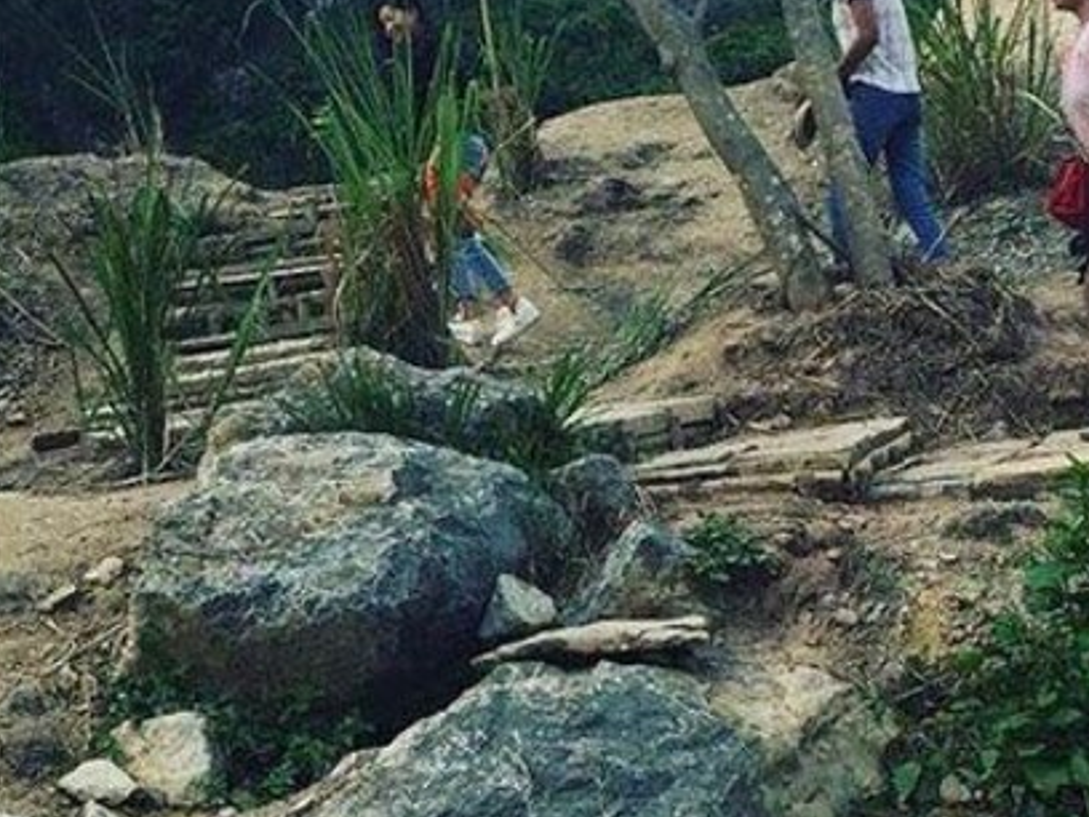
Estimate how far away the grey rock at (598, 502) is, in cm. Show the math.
Edges: (575, 457), (617, 537)
True span ~ 18.9 cm
Span in the image = sqrt((617 - 575)**2 + (537 - 457)**2) = 90 px
Focal length ~ 2370 px
Distance = focal length * true span / span in the image = 2370 * 18.9 / 90 = 497.7 cm
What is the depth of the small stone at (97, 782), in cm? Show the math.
Edges: (60, 777), (139, 788)
True span ~ 14.3 cm
Span in the image = sqrt((139 - 60)**2 + (788 - 777)**2) = 80 px
Distance = focal length * true span / span in the image = 2370 * 14.3 / 80 = 423.6 cm
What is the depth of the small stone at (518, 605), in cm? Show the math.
Edges: (483, 614), (558, 614)
True span ~ 14.3 cm
Span in the image = 558 - 483 = 75 px
Distance = focal length * true span / span in the image = 2370 * 14.3 / 75 = 451.9 cm
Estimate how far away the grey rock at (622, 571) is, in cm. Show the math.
Edges: (567, 605), (695, 605)
True span ~ 24.3 cm
Span in the image = 695 - 567 = 128 px
Distance = focal length * true span / span in the image = 2370 * 24.3 / 128 = 449.9 cm
